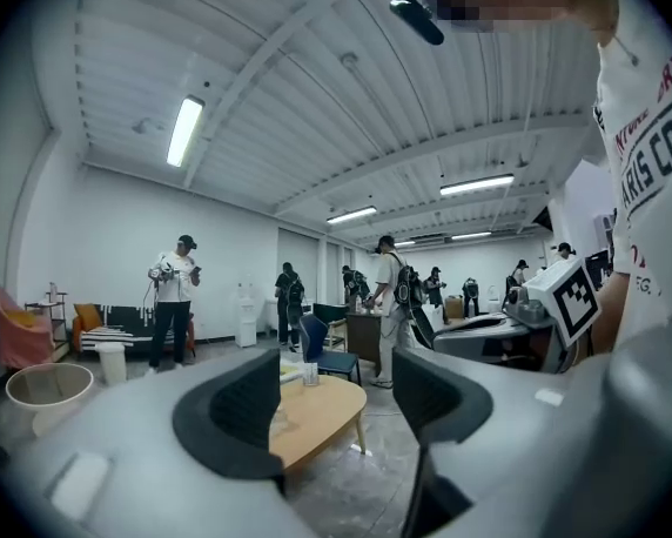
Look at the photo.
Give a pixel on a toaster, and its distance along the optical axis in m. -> toaster not found
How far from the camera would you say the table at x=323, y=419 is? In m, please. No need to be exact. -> 0.7
